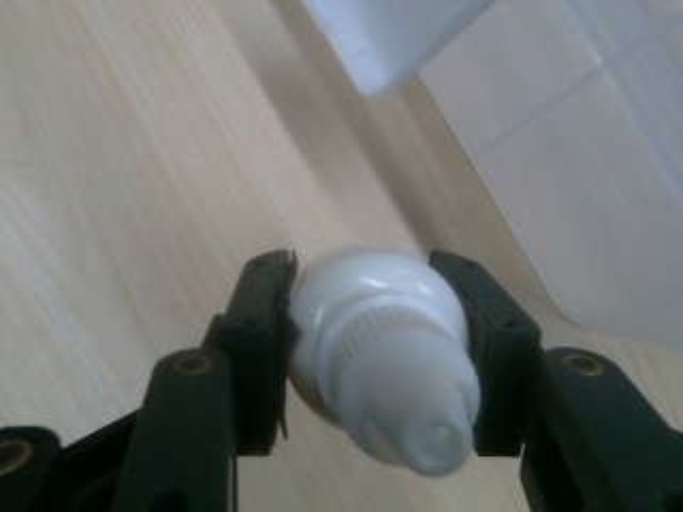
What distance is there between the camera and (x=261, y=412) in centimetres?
7.5

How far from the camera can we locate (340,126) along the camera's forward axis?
7.29 inches

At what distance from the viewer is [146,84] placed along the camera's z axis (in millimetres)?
179

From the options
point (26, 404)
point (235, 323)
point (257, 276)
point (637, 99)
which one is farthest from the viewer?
point (26, 404)

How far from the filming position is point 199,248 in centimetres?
17.9

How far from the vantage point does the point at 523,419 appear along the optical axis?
3.05 inches

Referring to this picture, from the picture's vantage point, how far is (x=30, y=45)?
175 mm

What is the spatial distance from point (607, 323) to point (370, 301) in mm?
143

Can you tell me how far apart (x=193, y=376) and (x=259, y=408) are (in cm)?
1.4

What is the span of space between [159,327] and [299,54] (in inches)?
4.79

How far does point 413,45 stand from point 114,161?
12.3cm

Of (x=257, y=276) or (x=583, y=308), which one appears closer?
(x=257, y=276)

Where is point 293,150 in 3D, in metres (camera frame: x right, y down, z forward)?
(-0.019, -0.042, 0.183)

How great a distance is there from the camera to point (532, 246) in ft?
0.617

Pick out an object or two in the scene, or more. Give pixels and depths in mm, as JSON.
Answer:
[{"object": "glossy white bottle", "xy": [387, 353], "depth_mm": 66}]

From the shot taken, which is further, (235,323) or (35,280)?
(35,280)

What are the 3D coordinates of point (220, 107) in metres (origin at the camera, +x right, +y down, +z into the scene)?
(-0.048, -0.059, 0.181)

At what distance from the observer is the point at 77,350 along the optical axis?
17.4 centimetres
